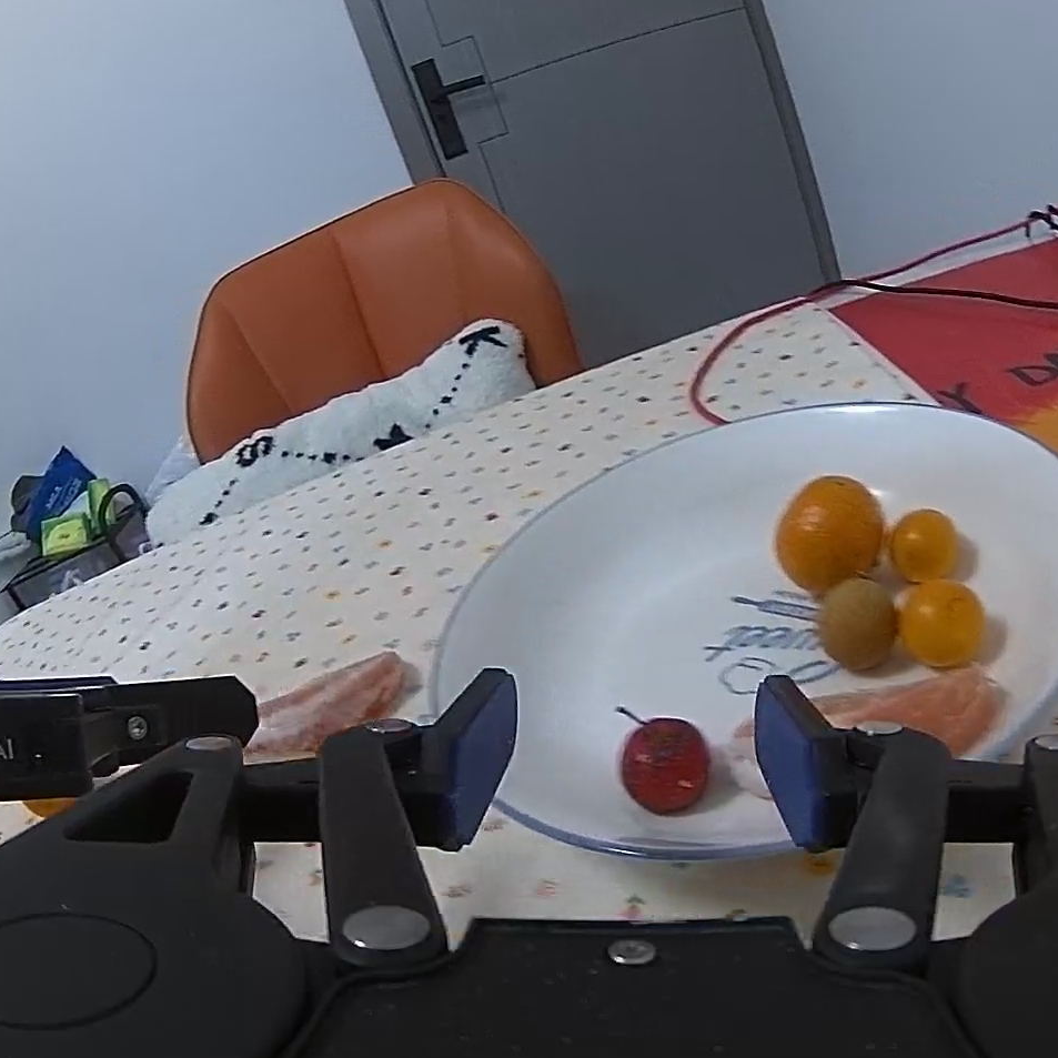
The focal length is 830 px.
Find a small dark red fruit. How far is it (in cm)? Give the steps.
Position in the image: (666, 758)
Opposite edges: (621, 766), (709, 766)
Size in pixels = 709 - 621 = 88 px
Actual size: about 2.3 cm
Distance from the camera = focal length * actual size / size in pixels = 830 * 2.3 / 88 = 21.7 cm
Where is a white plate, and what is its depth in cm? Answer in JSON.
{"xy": [642, 593], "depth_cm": 30.4}
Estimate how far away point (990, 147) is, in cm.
104.7
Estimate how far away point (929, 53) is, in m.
1.088
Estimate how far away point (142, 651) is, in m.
0.419
